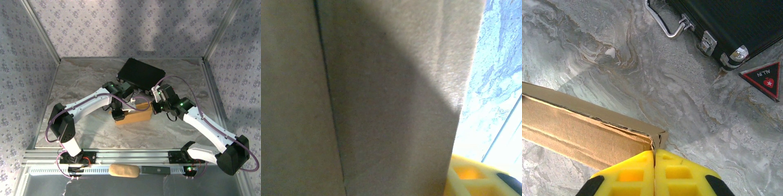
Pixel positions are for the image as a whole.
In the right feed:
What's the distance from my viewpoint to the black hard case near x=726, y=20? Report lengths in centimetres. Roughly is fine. About 21 centimetres
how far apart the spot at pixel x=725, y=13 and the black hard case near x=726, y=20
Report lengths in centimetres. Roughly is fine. About 1 centimetre
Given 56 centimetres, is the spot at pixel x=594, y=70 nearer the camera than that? Yes
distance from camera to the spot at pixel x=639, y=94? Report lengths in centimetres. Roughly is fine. About 27 centimetres
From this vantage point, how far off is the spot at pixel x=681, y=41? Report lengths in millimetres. About 280 millimetres
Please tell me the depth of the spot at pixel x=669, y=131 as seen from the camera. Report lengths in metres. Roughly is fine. About 0.25 metres
